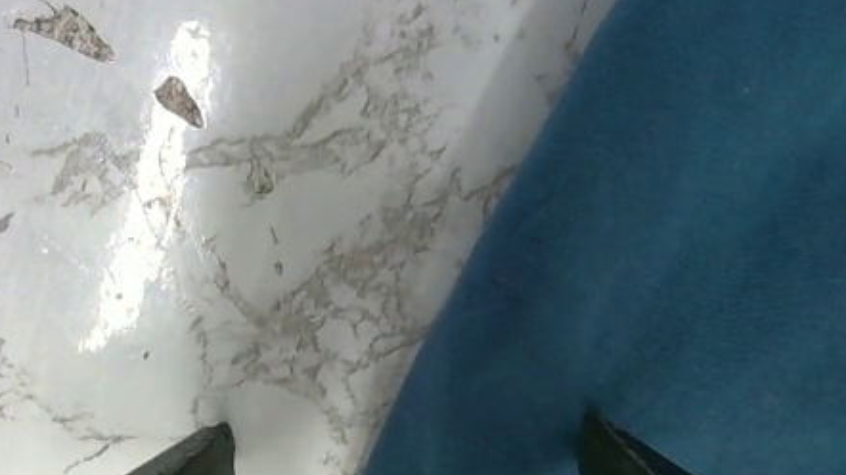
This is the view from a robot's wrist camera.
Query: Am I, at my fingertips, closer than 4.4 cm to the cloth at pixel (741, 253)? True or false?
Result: false
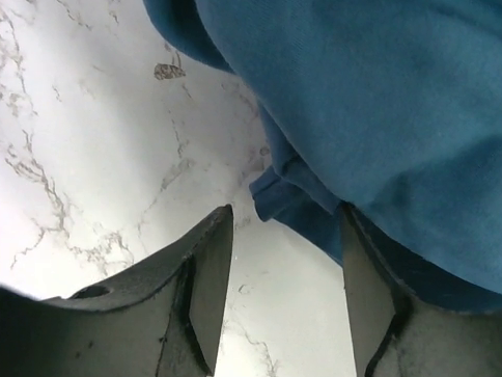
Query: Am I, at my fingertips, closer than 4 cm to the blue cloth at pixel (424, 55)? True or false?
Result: false
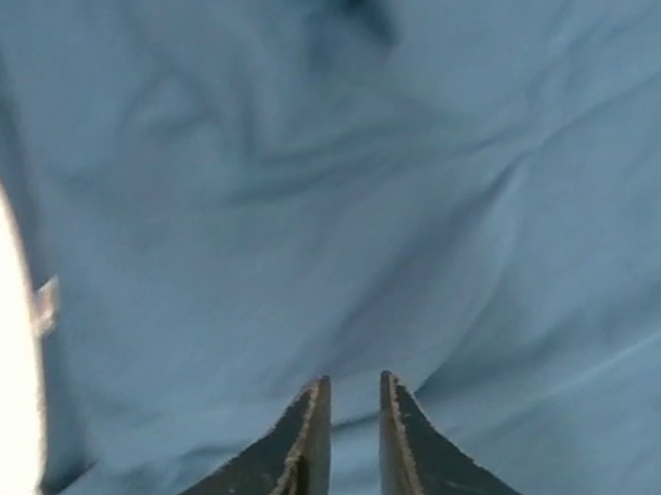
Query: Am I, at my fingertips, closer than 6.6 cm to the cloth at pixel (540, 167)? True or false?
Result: false
